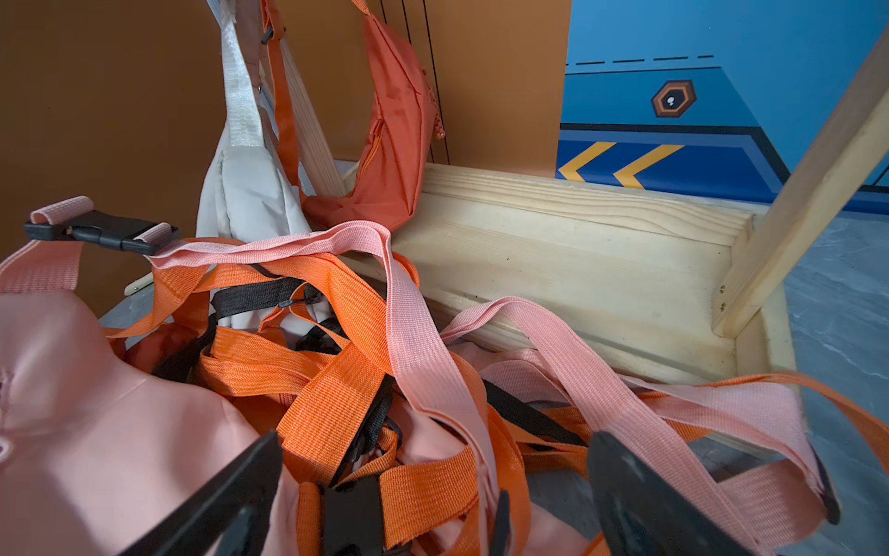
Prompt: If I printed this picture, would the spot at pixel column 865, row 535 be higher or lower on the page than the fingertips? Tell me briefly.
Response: In the picture, the spot at pixel column 865, row 535 appears lower than the fingertips.

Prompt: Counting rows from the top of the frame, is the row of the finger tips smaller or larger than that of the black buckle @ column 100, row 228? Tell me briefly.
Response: The row number is larger for the finger tips.

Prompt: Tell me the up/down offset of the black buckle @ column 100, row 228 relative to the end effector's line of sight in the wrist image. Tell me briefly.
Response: Should be 2.4 centimetres up.

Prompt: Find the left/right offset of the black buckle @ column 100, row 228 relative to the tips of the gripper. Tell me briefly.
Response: Around 20.9 centimetres left.

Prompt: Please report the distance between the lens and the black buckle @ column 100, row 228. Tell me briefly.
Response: That's 19.3 centimetres.

